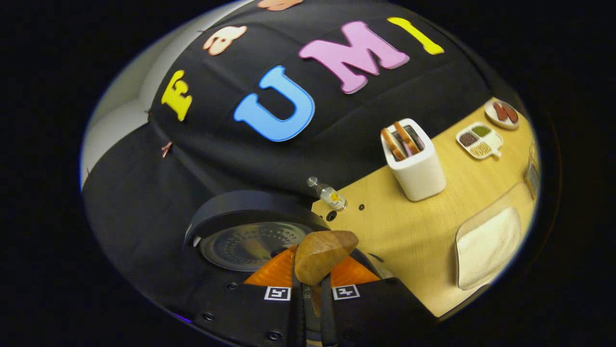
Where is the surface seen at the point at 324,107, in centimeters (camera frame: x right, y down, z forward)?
(5.7, -29.1, 51.8)

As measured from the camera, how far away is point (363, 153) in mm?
623

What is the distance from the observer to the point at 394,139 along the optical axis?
375mm

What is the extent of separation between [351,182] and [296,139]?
342 millimetres

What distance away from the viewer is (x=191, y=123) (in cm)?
58.0

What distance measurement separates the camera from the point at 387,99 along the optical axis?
469 millimetres

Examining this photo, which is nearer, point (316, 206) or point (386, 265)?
point (386, 265)

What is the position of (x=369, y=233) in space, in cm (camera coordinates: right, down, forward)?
(20.0, 20.7, 44.7)

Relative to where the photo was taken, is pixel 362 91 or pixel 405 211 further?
pixel 362 91

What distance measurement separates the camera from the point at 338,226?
22.77 inches

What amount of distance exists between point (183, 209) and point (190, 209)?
0.057m

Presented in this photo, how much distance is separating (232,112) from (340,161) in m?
0.543

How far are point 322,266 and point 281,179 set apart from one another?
25.77 inches

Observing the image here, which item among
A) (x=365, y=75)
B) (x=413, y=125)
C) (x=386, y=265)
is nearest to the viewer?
(x=386, y=265)

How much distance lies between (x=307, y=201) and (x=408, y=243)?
22.83 inches

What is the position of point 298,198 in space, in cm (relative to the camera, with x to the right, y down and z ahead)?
(-5.6, 12.8, 81.3)

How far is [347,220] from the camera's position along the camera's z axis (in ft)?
1.869

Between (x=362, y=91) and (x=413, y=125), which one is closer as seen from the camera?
(x=413, y=125)

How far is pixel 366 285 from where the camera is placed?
0.062 m

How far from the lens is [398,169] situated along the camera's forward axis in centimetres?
32.2

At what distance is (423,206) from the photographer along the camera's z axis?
0.353 m

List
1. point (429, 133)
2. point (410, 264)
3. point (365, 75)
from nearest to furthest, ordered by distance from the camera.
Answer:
point (410, 264)
point (365, 75)
point (429, 133)

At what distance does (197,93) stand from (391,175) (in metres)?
0.980
